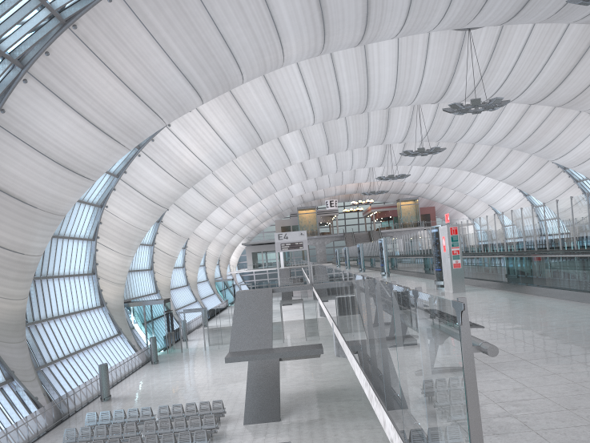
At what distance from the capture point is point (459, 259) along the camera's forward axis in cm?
1869

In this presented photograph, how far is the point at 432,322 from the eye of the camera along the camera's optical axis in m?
3.26

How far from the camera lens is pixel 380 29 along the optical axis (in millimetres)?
32823

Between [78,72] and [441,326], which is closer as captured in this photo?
[441,326]

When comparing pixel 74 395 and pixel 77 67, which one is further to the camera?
pixel 74 395

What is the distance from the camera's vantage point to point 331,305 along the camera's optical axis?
13.9 m

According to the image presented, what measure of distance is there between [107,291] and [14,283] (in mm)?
17681

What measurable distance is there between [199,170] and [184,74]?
778 inches

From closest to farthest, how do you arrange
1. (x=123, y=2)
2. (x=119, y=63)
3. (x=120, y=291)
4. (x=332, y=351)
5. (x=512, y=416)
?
(x=512, y=416), (x=123, y=2), (x=119, y=63), (x=332, y=351), (x=120, y=291)

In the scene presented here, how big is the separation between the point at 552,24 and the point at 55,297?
109ft

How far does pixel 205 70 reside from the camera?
3038 cm

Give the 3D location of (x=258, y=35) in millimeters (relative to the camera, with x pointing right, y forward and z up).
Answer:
(-1474, 29788, 7679)

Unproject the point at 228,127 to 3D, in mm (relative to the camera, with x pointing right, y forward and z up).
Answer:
(-4301, 46722, 6081)

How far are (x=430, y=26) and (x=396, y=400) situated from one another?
31.8m

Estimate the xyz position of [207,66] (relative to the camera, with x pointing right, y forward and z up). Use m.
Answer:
(-3.64, 30.19, 6.49)

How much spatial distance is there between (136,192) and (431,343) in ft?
148

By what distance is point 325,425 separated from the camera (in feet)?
85.4

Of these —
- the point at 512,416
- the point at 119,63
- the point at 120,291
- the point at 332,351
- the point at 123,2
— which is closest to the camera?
the point at 512,416

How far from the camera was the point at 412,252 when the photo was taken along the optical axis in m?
41.6

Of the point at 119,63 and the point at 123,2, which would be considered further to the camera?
the point at 119,63

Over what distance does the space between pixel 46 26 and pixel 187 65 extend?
19.8 feet

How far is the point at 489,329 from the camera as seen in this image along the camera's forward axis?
1018 cm

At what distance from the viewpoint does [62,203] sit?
32.0 metres
